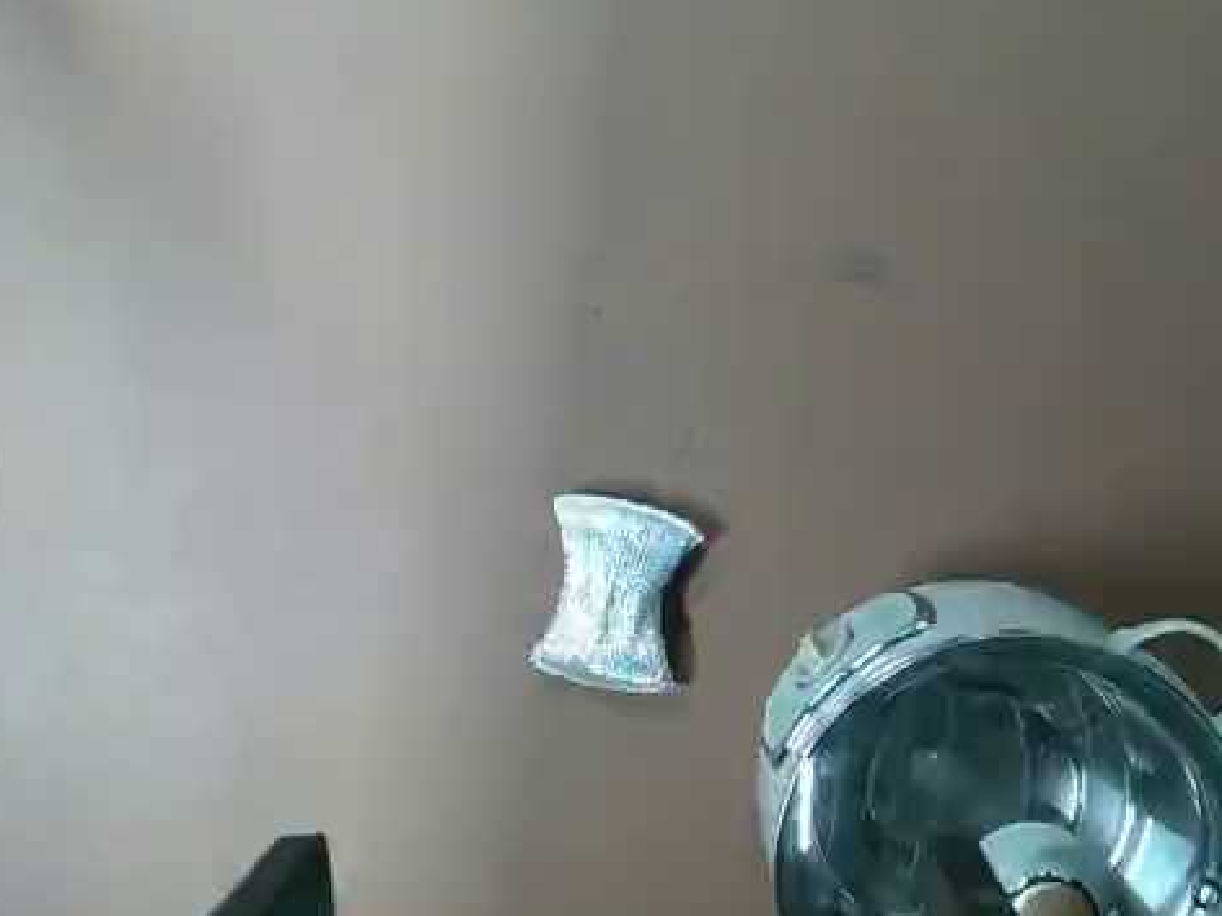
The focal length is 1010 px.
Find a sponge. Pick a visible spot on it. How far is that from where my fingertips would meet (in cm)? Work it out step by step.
Where the fingertips would meet: at (637, 844), depth: about 15.6 cm
Sponge: at (612, 593), depth: about 62.3 cm
Ahead = object depth - fingertip depth = 62.3 - 15.6 = 46.7 cm
Right of the fingertips: about -4.1 cm
Down from the fingertips: about 0.8 cm
Straight-line distance = sqrt(ahead^2 + right^2 + down^2) = sqrt(46.7^2 + (-4.1)^2 + 0.8^2) = 46.9 cm
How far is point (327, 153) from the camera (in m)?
0.618
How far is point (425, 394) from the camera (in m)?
0.629
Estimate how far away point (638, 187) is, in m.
0.611
